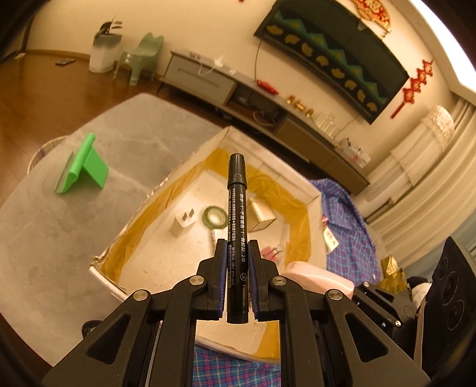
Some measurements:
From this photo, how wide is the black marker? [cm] 1.3
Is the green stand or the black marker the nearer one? black marker
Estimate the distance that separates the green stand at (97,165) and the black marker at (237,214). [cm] 26.1
